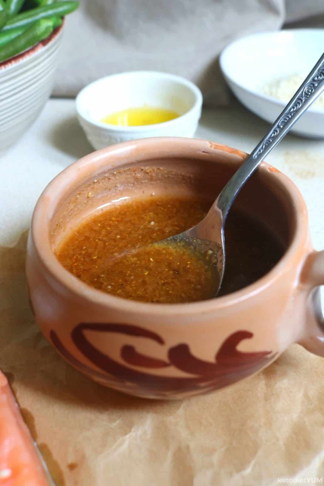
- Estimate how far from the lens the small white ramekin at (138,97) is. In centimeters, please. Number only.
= 48.2
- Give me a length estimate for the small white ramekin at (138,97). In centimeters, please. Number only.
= 7.6
